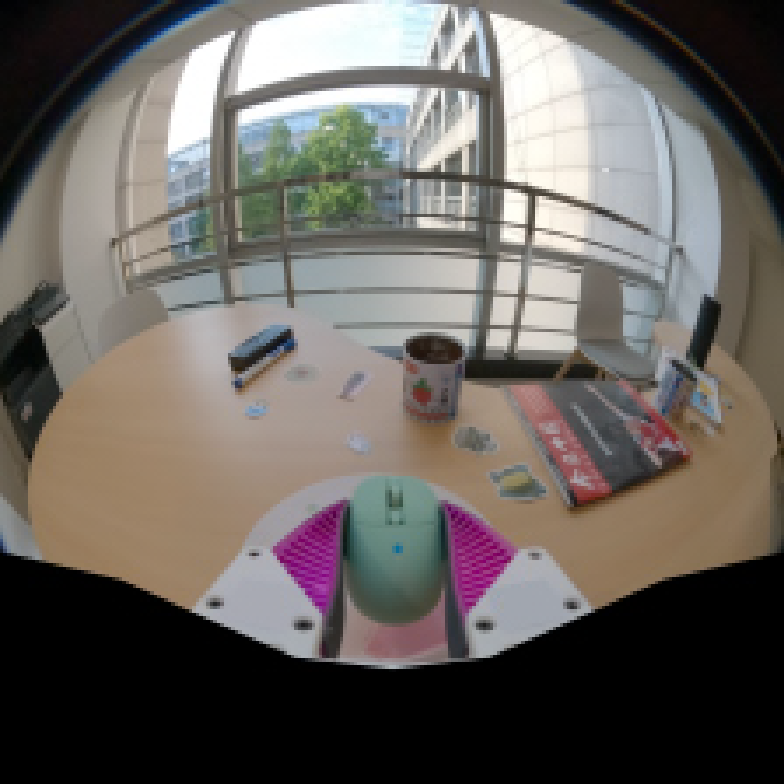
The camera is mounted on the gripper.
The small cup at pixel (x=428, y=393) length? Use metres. Looks like 0.106 meters.
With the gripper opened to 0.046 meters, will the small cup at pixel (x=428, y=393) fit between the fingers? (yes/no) No
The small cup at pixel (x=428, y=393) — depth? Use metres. Around 0.340 meters.
